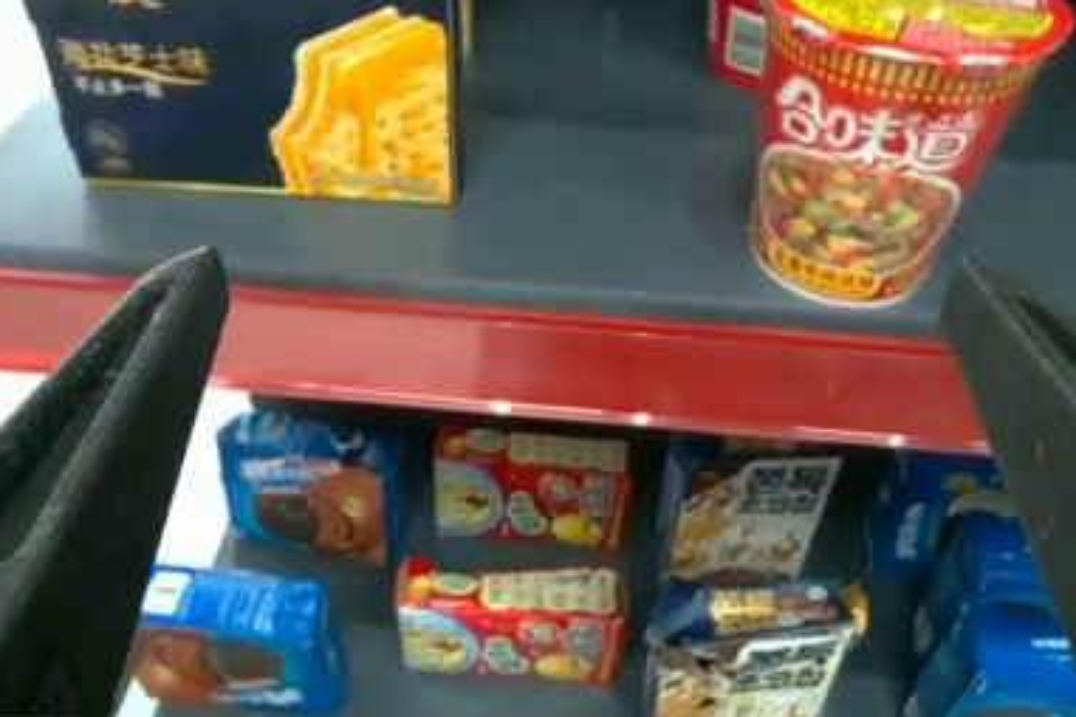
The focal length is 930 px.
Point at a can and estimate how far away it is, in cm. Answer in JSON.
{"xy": [916, 32], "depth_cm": 26.8}
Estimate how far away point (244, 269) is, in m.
0.33
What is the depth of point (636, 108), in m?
0.43
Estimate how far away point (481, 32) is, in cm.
49.4
